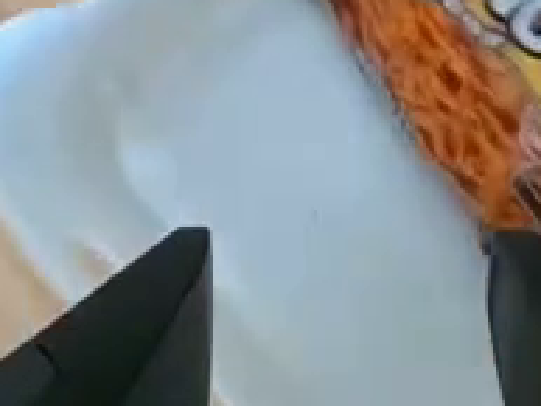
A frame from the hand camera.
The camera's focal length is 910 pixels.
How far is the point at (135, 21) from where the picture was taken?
~0.234 m
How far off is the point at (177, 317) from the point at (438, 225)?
~0.169 m
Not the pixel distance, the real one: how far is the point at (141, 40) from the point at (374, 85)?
~0.065 m
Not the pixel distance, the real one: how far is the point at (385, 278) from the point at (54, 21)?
~0.110 m
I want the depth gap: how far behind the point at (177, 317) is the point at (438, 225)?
~0.160 m
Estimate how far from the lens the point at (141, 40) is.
~0.247 m
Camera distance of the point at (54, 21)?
~0.202 m
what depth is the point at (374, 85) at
~0.249 m
